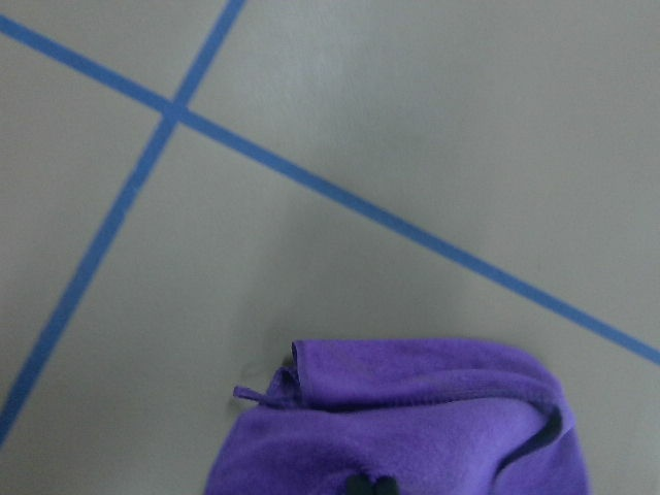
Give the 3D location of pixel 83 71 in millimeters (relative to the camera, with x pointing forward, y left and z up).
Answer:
(281, 147, 103)

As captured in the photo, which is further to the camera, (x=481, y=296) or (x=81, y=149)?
(x=481, y=296)

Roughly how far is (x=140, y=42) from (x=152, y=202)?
10.0cm

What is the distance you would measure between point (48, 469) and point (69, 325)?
0.246 feet

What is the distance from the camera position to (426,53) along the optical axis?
33.5cm

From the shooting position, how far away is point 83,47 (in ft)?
0.929

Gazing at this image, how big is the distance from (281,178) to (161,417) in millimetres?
155

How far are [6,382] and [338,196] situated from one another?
21.1cm

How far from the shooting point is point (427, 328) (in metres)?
0.307

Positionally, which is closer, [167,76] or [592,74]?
[167,76]

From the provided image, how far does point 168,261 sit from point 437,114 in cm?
20.3

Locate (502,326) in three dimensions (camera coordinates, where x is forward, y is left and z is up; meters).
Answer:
(0.320, -0.115, -0.054)

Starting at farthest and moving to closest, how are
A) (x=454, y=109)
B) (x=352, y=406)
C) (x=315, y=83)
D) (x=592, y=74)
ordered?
(x=592, y=74) → (x=454, y=109) → (x=315, y=83) → (x=352, y=406)

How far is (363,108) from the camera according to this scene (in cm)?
31.8

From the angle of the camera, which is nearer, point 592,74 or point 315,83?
point 315,83

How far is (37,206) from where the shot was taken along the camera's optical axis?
265 mm

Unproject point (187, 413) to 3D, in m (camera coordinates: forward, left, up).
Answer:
(0.267, 0.081, -0.094)

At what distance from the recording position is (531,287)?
1.076 feet

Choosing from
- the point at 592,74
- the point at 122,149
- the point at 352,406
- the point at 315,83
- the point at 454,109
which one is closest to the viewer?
the point at 352,406

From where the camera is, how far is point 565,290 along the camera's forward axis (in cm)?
33.4

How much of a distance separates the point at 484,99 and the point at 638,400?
240 mm

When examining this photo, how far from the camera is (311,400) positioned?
10.09 inches

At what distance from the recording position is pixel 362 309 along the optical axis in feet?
0.980
